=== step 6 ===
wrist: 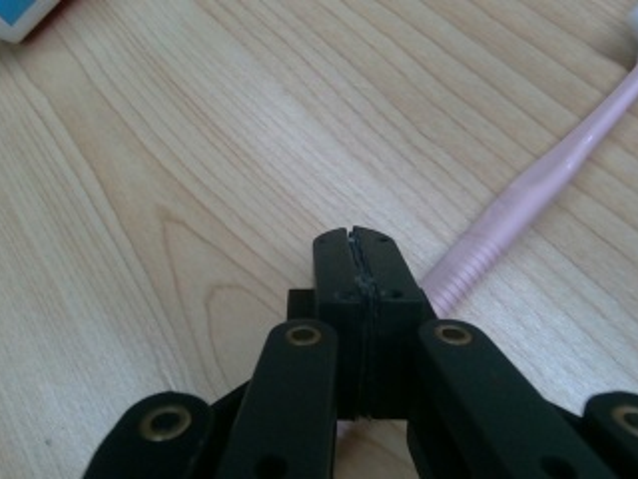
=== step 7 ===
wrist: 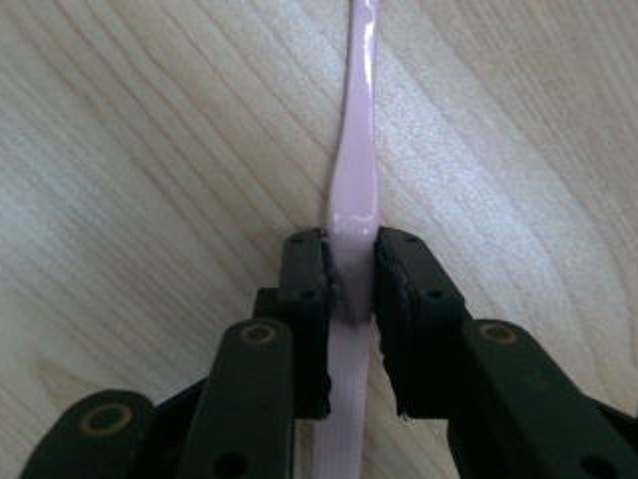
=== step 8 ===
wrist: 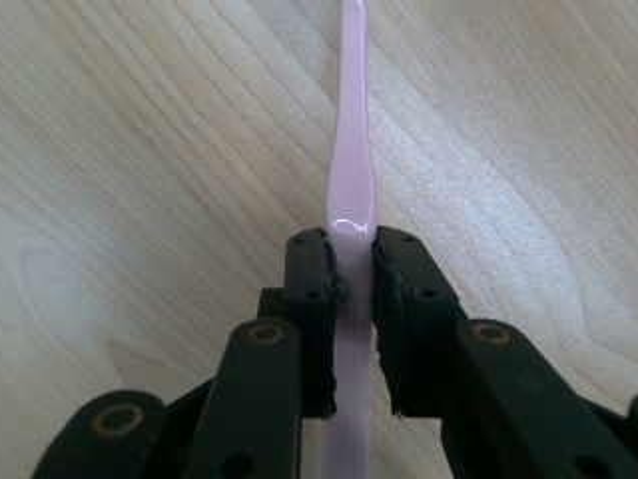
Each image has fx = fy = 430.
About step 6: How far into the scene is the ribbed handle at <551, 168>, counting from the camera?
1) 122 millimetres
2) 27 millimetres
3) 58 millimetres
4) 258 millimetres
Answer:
1)
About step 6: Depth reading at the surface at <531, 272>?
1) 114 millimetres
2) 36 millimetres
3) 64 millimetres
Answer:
1)
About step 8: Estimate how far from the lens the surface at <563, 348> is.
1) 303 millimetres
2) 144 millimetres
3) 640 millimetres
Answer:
2)
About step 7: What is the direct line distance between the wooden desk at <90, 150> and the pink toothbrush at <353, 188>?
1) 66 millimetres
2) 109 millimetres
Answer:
1)
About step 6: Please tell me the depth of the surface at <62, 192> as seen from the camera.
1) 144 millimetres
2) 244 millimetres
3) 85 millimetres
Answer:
1)
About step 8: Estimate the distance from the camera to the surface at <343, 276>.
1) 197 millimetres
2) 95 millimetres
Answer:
2)
